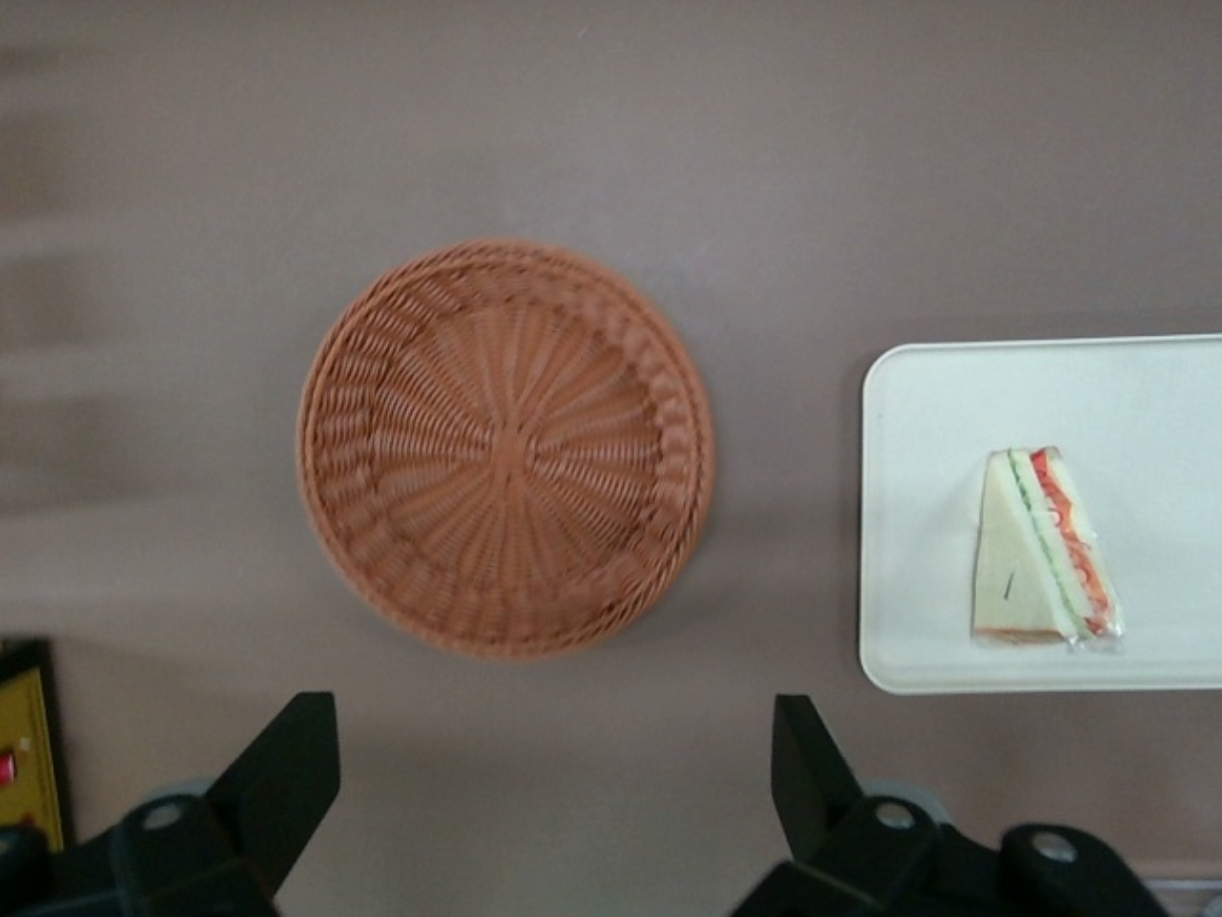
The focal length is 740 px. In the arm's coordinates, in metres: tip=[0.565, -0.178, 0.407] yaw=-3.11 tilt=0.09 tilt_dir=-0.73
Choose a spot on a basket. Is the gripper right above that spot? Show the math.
Basket: at (505, 446)
Spot straight below the gripper: (630, 483)
Error right in the picture ~ -0.092 m
Error up in the picture ~ 0.029 m
Picture right, in the arm's axes = (cos(yaw), sin(yaw)) = (cos(-3.11), sin(-3.11)) = (-1.000, -0.032)
Picture up, in the arm's axes = (-sin(yaw), cos(yaw)) = (0.032, -1.000)
Move = error right * picture right + error up * picture up = -0.092 * (-1.000, -0.032) + 0.029 * (0.032, -1.000) = (0.093, -0.026) m
Goal = tip + move = (0.565, -0.178) + (0.093, -0.026) = (0.658, -0.204) m
Distance to move = sqrt(0.093**2 + (-0.026)**2) = 0.097 m
Lined up (within 0.02 m)? 0.097 >= 0.02, so no
